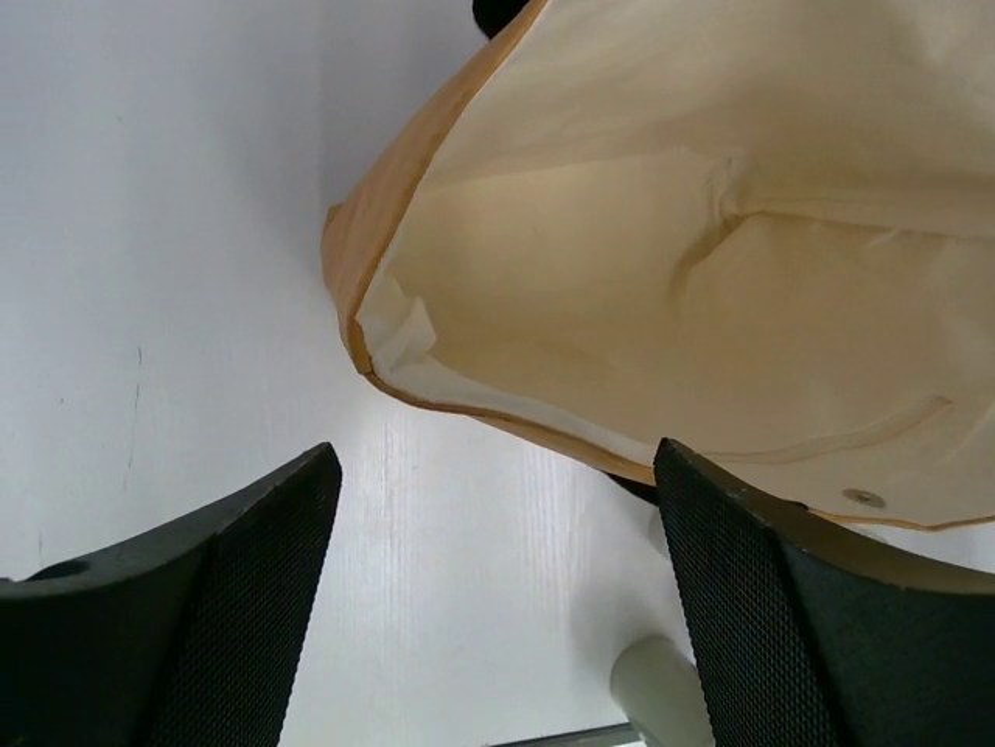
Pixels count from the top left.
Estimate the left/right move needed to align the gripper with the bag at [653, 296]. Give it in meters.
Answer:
0.120 m right
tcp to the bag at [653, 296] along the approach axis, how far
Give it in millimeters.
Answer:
267 mm
